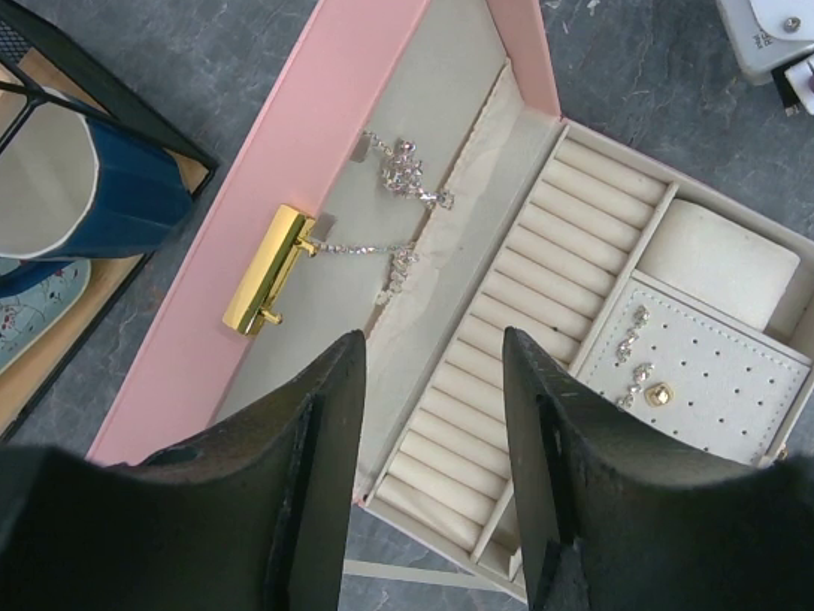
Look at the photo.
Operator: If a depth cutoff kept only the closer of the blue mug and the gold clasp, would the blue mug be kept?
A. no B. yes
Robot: A
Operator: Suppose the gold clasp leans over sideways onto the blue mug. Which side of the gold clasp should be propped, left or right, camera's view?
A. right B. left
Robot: B
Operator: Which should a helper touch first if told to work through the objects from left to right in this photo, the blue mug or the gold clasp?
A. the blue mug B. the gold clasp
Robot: A
